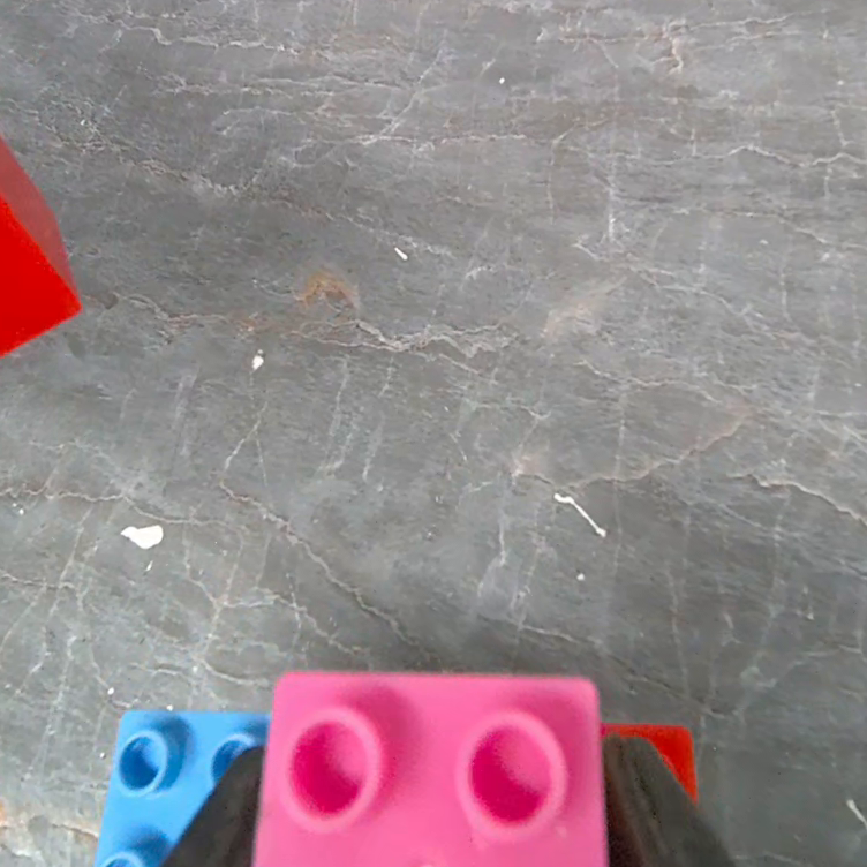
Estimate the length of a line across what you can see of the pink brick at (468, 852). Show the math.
Physical span ≈ 3.0 cm
Edges: (255, 852), (605, 852)
Span in the image = 605 − 255 = 350 px
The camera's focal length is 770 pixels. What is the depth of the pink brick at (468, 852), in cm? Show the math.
Distance from the camera = focal length × physical span / span in the image = 770 × 3.0 / 350 = 6.6 cm
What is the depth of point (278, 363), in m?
0.227
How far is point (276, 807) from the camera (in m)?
0.069
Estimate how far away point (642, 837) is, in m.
0.076
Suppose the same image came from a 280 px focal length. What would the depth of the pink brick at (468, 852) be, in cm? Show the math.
Distance from the camera = focal length × physical span / span in the image = 280 × 3.0 / 350 = 2.4 cm
